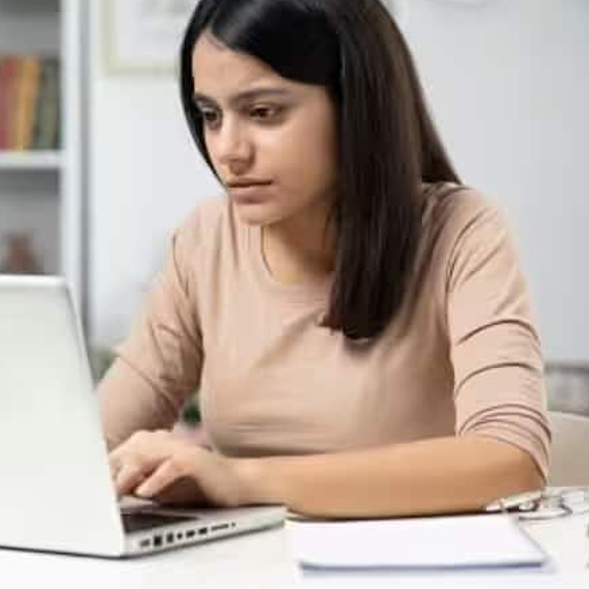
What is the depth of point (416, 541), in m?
2.324
